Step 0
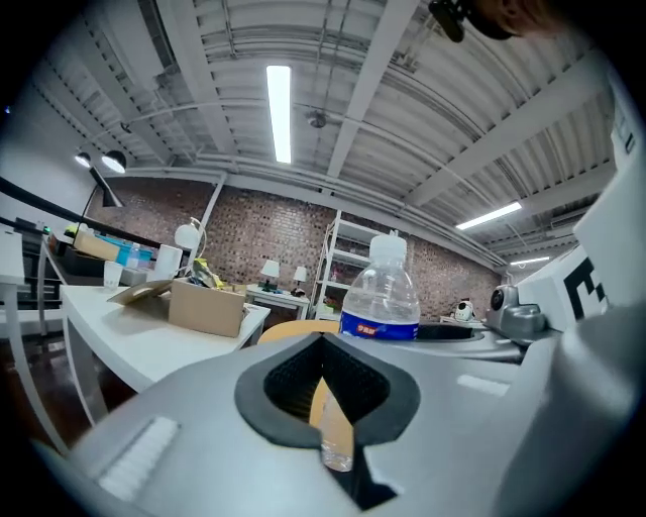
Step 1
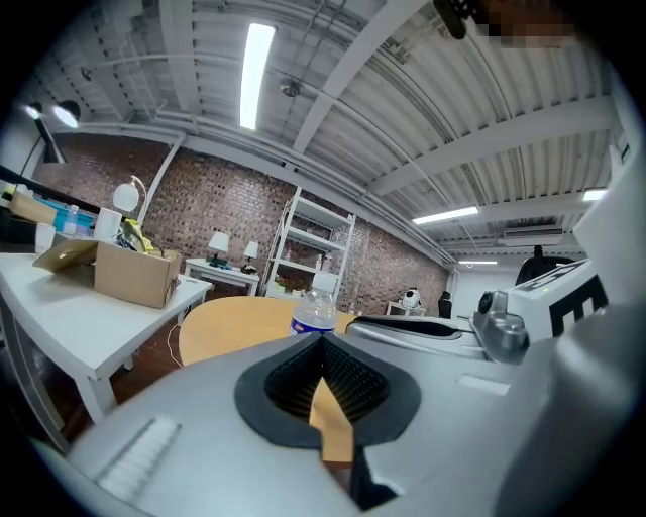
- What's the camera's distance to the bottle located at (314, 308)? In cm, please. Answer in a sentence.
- The depth is 19 centimeters.
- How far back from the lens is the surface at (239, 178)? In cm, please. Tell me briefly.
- Looks like 208 centimeters.
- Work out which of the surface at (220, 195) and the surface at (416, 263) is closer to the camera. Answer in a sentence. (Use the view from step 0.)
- The surface at (220, 195) is closer.
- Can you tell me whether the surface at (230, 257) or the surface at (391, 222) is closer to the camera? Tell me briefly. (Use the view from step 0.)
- The surface at (230, 257), I think.
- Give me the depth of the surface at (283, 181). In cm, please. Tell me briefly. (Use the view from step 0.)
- Estimated at 259 centimeters.
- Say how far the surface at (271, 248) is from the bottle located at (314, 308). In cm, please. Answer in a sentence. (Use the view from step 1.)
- The distance is about 225 centimeters.
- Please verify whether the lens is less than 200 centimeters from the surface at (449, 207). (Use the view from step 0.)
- No
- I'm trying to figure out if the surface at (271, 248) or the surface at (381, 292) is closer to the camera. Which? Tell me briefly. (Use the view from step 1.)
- The surface at (271, 248), by the look of it.
